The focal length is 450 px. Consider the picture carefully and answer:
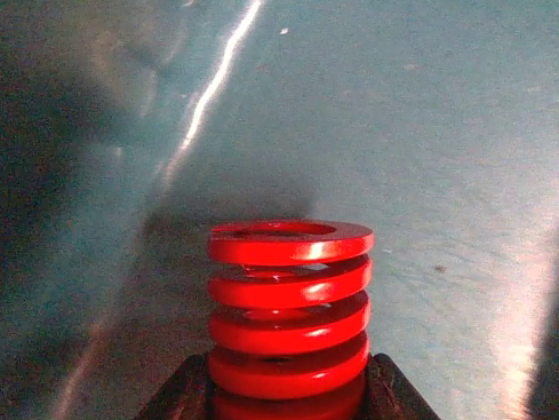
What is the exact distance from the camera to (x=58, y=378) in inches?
4.18

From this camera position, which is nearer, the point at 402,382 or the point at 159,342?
the point at 402,382

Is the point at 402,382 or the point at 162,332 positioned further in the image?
the point at 162,332

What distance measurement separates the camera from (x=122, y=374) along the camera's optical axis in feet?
0.356

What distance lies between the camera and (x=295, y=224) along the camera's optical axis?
8.9cm

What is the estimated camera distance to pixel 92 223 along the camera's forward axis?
95mm

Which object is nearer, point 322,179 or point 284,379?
point 284,379

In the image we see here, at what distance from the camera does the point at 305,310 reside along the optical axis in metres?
0.074

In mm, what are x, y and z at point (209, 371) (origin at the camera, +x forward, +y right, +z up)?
(78, -12, -28)

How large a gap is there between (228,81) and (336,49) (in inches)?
0.99

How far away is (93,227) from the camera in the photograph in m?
0.096

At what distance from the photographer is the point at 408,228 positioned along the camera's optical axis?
0.099 m

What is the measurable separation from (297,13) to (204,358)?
0.250ft

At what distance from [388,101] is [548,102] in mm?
34

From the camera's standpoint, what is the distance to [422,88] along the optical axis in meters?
0.098

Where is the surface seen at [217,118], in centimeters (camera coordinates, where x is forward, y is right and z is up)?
(10.2, -1.4, 2.1)

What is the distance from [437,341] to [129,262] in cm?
7.3

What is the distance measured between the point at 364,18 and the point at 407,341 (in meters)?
0.073

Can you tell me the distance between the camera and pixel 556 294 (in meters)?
0.096

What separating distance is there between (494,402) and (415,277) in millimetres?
34

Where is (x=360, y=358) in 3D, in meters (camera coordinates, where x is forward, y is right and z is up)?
(0.077, 0.014, -0.026)
